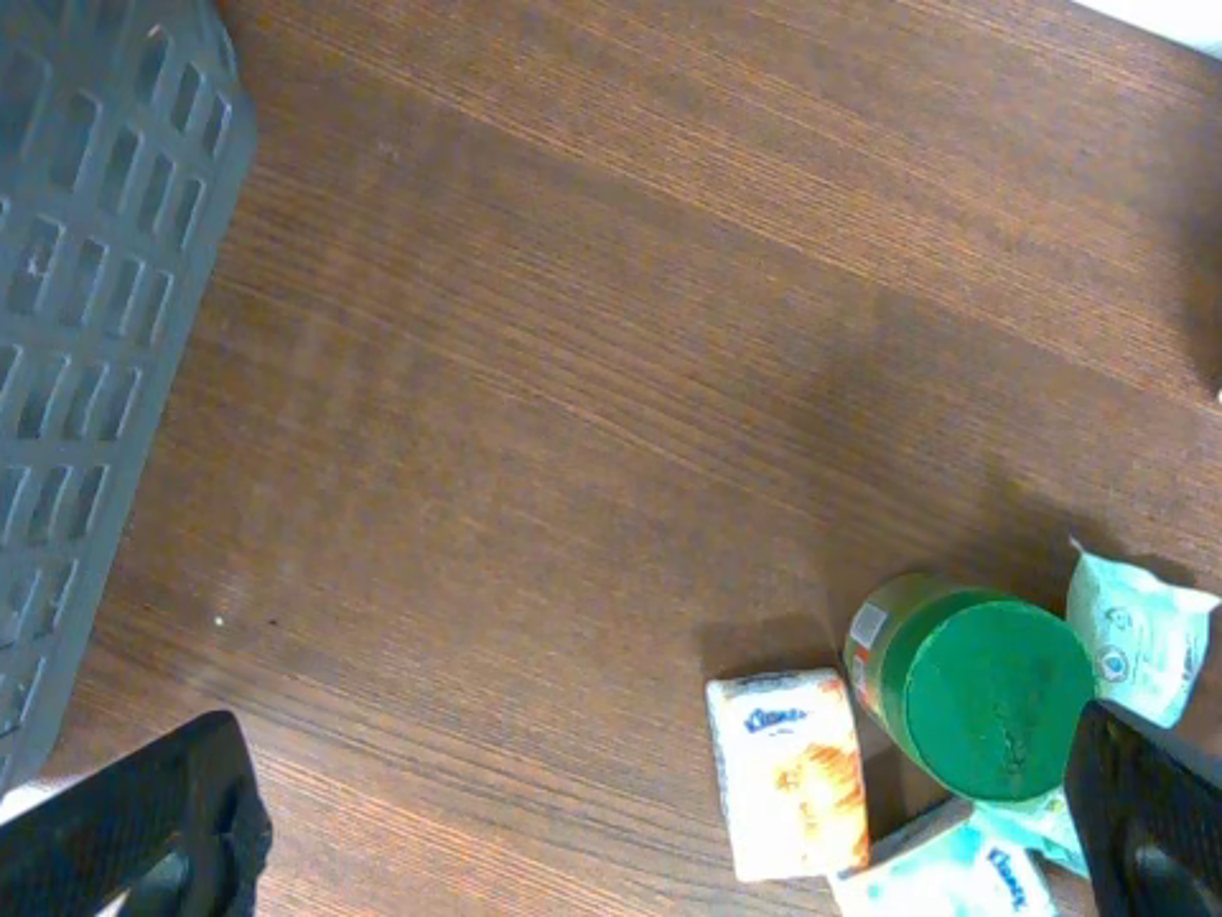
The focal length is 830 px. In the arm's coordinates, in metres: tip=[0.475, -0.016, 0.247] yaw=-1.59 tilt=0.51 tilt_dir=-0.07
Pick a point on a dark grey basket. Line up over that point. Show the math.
Dark grey basket: at (57, 131)
Where the gripper would land: (648, 575)
Gap right in the picture ≈ -0.167 m
Gap up in the picture ≈ 0.131 m
Picture right, in the arm's axes = (cos(yaw), sin(yaw)) = (cos(-1.59), sin(-1.59)) = (-0.019, -1.000)
Picture up, in the arm's axes = (-sin(yaw), cos(yaw)) = (1.000, -0.019)
Move = gap right · picture right + gap up · picture up = -0.167 · (-0.019, -1.000) + 0.131 · (1.000, -0.019) = (0.134, 0.165) m
Goal = tip + move = (0.475, -0.016) + (0.134, 0.165) = (0.609, 0.149) m
Distance to move = √(0.134² + 0.165²) = 0.213 m
Lined up to begin with (within 0.02 m)? 0.213 ≥ 0.02, so no
